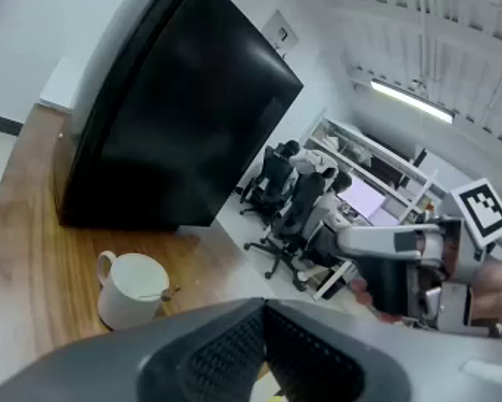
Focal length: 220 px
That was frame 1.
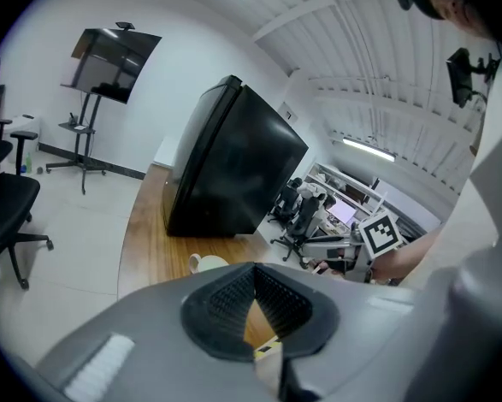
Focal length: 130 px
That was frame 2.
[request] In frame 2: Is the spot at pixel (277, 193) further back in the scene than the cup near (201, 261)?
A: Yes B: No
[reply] A
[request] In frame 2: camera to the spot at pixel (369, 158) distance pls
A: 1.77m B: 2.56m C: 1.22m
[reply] B
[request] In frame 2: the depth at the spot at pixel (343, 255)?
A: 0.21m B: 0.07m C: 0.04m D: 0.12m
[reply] A
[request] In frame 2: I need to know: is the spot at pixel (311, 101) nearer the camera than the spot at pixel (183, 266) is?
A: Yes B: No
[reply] B
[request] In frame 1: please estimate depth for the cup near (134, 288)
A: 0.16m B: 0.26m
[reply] B
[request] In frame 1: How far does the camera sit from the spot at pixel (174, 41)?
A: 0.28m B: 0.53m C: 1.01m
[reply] A
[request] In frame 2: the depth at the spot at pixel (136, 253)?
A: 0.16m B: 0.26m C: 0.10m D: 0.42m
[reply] B
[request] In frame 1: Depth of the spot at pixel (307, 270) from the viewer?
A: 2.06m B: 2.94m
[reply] A
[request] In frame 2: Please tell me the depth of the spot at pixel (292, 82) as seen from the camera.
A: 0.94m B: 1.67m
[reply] B
